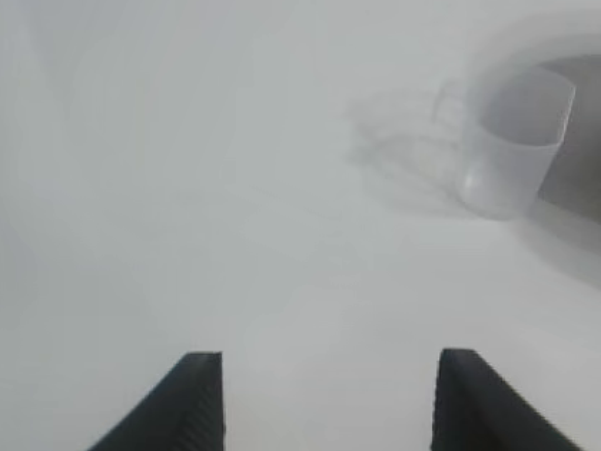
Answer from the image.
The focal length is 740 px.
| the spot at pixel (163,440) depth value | 91 mm |
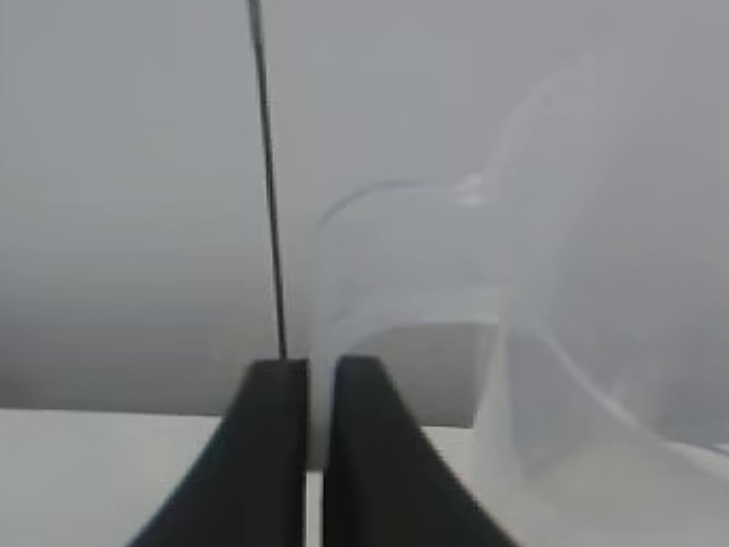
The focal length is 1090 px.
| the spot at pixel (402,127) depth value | 478 mm |
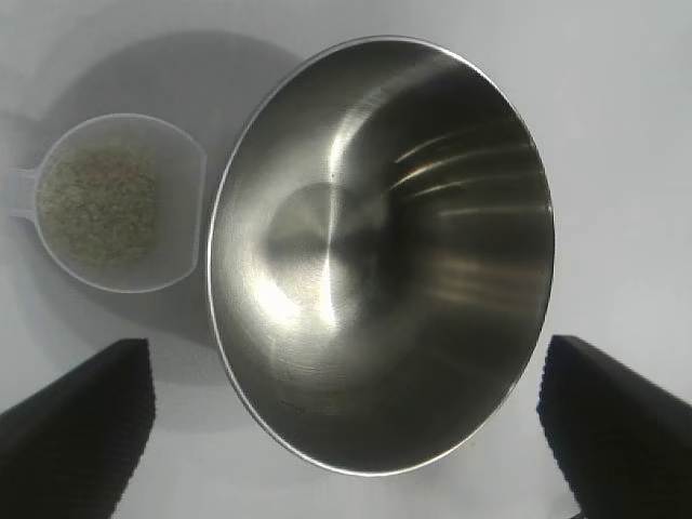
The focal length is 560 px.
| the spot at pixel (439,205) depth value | 349 mm |
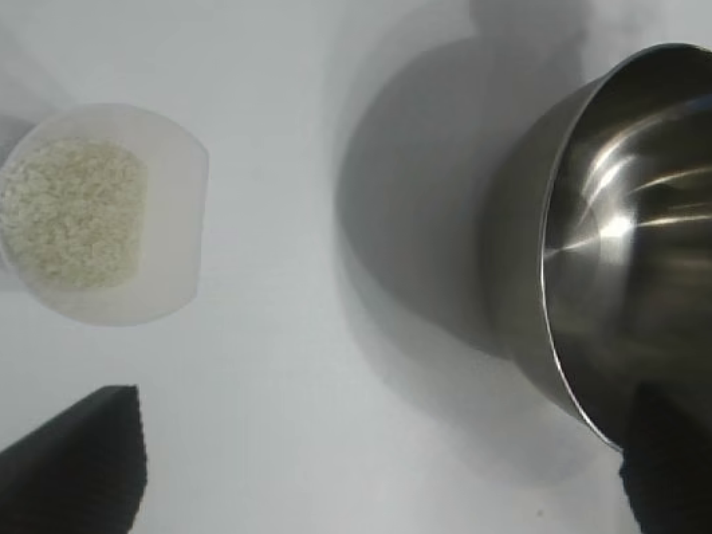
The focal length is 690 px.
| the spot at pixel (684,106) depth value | 362 mm |
